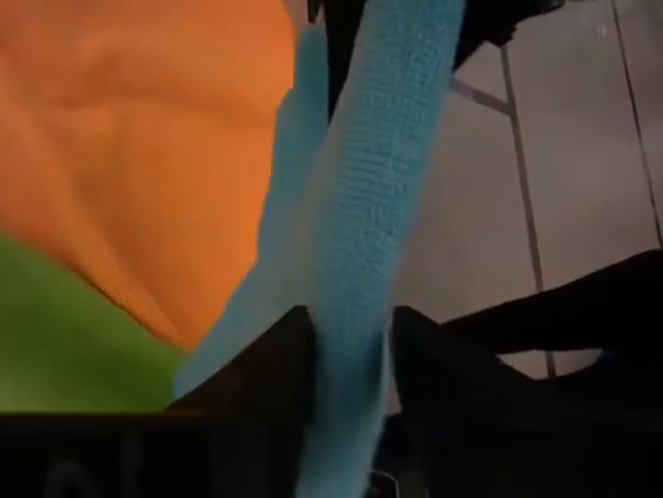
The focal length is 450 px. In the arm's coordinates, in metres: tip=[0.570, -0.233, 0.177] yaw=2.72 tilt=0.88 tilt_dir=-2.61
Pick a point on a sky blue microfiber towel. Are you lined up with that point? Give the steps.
Sky blue microfiber towel: pixel (350, 165)
Going straight down, the gripper lands at: (359, 331)
Offset right in the picture: about -0.013 m
Offset up in the picture: about 0.036 m
Picture right, in the arm's axes = (cos(yaw), sin(yaw)) = (cos(2.72), sin(2.72)) = (-0.912, 0.409)
Picture up, in the arm's axes = (-sin(yaw), cos(yaw)) = (-0.409, -0.912)
Move = offset right * picture right + offset up * picture up = -0.013 * (-0.912, 0.409) + 0.036 * (-0.409, -0.912) = (-0.003, -0.038) m
Goal = tip + move = (0.570, -0.233) + (-0.003, -0.038) = (0.567, -0.271) m
Distance to move = sqrt((-0.003)^2 + (-0.038)^2) = 0.038 m
Lined up (within 0.02 m)? 0.038 >= 0.02, so no
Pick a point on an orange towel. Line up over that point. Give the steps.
Orange towel: pixel (76, 112)
Going straight down, the gripper lands at: (359, 331)
Offset right in the picture: about -0.064 m
Offset up in the picture: about 0.128 m
Picture right, in the arm's axes = (cos(yaw), sin(yaw)) = (cos(2.72), sin(2.72)) = (-0.912, 0.409)
Picture up, in the arm's axes = (-sin(yaw), cos(yaw)) = (-0.409, -0.912)
Move = offset right * picture right + offset up * picture up = -0.064 * (-0.912, 0.409) + 0.128 * (-0.409, -0.912) = (0.006, -0.143) m
Goal = tip + move = (0.570, -0.233) + (0.006, -0.143) = (0.576, -0.376) m
Distance to move = sqrt(0.006^2 + (-0.143)^2) = 0.143 m
Lined up before the move (within 0.02 m)? 0.143 >= 0.02, so no
